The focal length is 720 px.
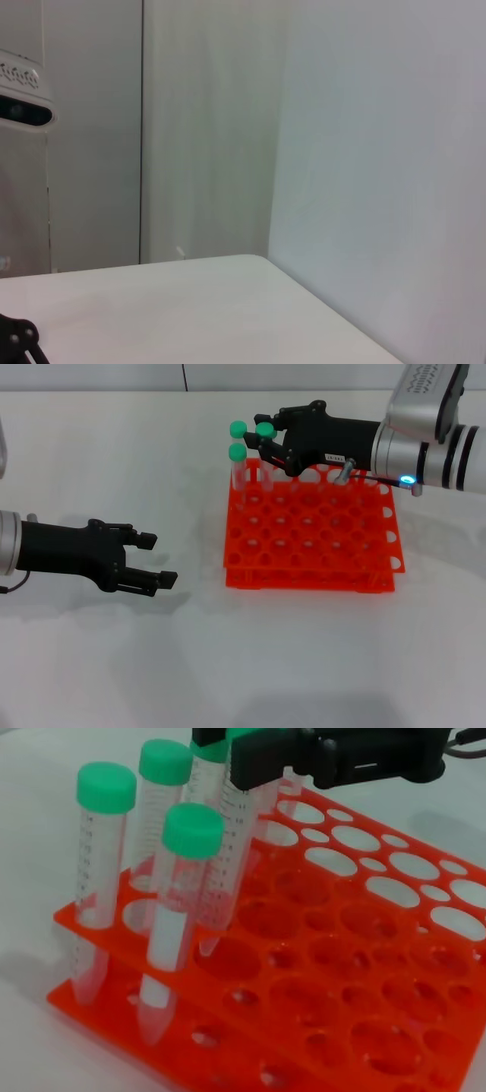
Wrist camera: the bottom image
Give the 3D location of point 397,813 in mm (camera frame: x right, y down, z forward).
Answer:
(115, -72, 536)

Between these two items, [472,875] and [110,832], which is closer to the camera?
[110,832]

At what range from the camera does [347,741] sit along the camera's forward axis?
0.761 ft

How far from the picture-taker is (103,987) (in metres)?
0.29

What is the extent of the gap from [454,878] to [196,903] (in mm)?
194

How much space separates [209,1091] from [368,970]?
8.1cm

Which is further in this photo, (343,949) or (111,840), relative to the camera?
(343,949)

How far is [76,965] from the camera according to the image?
0.28m

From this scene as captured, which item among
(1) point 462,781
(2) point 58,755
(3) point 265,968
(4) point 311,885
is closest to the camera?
(3) point 265,968

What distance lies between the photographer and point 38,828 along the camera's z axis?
1.320ft

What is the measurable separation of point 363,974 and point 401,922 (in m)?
0.05

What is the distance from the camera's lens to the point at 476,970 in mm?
311

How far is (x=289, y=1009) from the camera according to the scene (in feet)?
0.87

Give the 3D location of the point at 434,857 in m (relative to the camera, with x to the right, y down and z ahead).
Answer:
(0.105, -0.029, 0.396)

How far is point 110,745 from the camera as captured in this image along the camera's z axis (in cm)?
51.1

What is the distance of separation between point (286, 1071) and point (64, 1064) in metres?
0.09

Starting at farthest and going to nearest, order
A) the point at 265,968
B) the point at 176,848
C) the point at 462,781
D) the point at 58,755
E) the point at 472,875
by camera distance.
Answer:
the point at 462,781
the point at 58,755
the point at 472,875
the point at 265,968
the point at 176,848

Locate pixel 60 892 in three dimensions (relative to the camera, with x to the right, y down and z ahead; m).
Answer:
(-0.091, -0.009, 0.361)

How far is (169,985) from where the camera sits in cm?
25.0

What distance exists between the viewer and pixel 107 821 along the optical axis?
23.7 centimetres

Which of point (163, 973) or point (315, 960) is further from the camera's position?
point (315, 960)

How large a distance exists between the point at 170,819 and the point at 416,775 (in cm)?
8.6

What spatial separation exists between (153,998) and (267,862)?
0.371 ft
